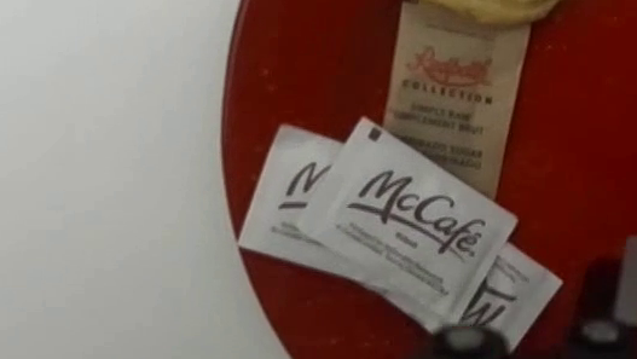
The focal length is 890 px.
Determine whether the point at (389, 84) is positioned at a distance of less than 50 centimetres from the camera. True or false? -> True.
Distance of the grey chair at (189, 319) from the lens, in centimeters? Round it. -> Can't see any grey chair.
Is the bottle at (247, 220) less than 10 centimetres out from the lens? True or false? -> Not visible.
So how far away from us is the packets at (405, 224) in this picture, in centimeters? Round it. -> 29
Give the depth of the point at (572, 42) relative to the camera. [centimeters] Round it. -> 28
